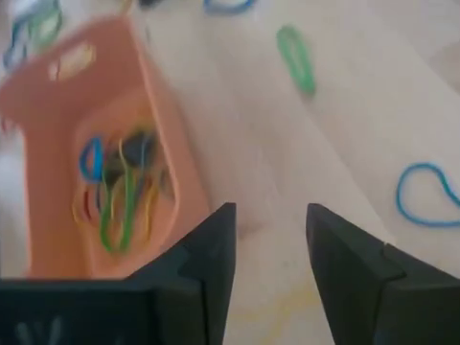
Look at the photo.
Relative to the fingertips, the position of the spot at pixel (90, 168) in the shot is higher.
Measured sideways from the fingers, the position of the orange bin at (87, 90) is 0.160 m left.
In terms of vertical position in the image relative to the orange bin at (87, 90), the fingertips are further down.
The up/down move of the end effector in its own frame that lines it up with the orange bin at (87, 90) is 0.024 m up.
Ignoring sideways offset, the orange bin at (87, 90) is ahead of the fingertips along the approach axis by 0.209 m.
